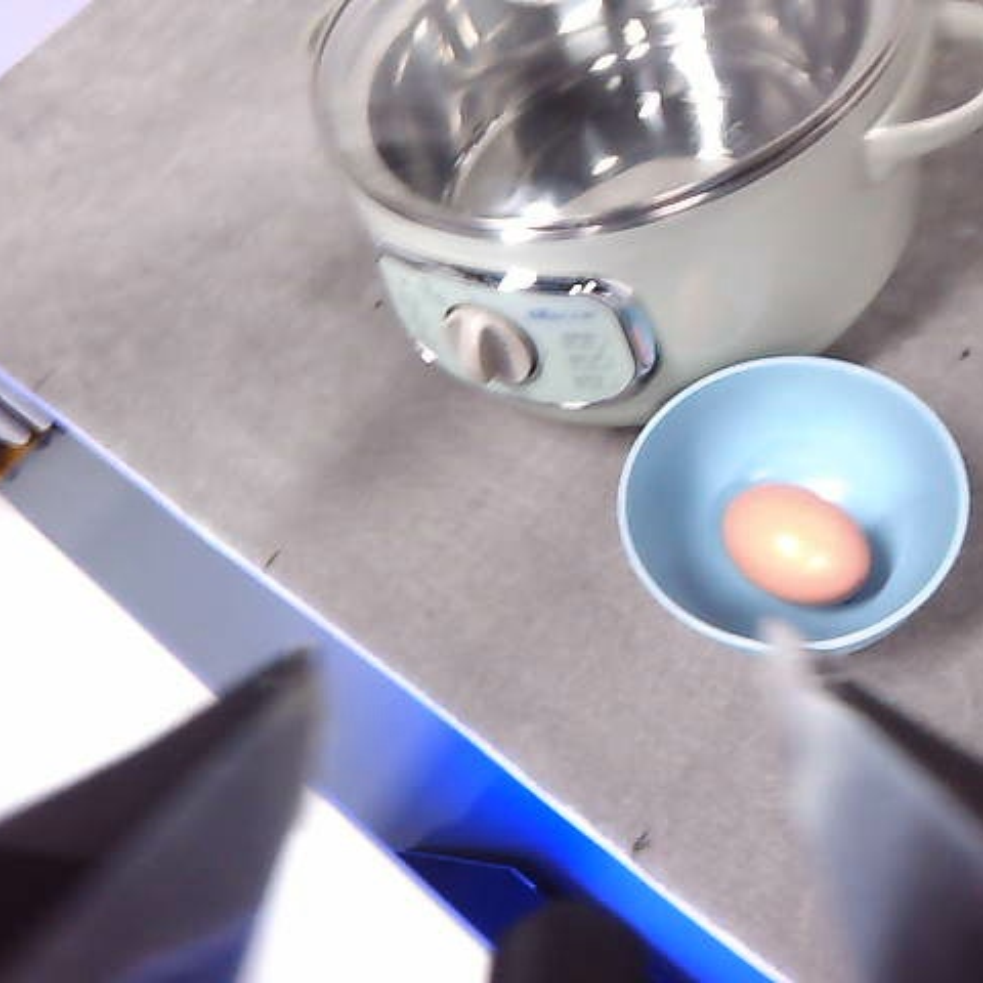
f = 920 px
**Question:** Tell me how far the end effector's fingertips are from the plate at <670, 553>. Measure in inches.
**Answer:** approx. 9.1in

